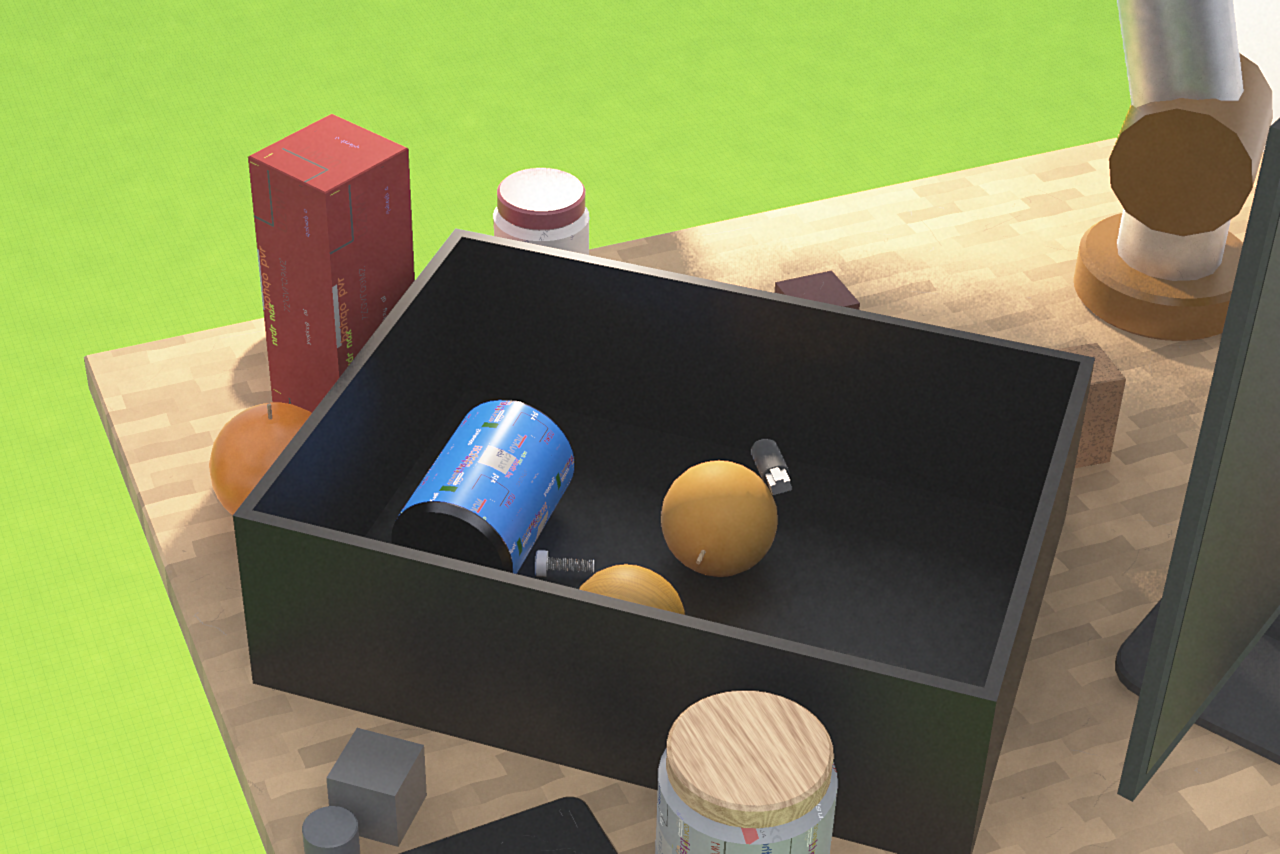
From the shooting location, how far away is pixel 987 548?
1274mm

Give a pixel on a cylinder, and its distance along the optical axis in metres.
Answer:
(331, 831), 1.058 metres

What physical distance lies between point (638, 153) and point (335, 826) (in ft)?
7.629

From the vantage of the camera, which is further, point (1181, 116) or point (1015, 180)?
point (1015, 180)

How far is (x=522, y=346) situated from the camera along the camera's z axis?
4.448 ft

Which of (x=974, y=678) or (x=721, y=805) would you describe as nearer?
(x=721, y=805)

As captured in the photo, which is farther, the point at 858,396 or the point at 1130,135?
the point at 1130,135

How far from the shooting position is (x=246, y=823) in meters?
2.183

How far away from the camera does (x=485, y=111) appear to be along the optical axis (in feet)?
11.126

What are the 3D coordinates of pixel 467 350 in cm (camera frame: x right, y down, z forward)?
(-11.1, -4.9, 137.2)

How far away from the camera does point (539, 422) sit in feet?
4.097

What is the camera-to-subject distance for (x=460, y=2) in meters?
3.700

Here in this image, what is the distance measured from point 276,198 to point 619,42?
2403 millimetres

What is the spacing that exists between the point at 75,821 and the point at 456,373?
1.033 metres

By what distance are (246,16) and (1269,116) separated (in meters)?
2.508

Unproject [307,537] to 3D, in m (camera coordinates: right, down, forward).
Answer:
(-0.171, 0.057, 1.091)

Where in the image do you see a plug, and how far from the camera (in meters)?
(771, 466), 1.230 meters

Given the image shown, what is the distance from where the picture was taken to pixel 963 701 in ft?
3.315

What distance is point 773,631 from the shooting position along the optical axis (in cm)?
121.2
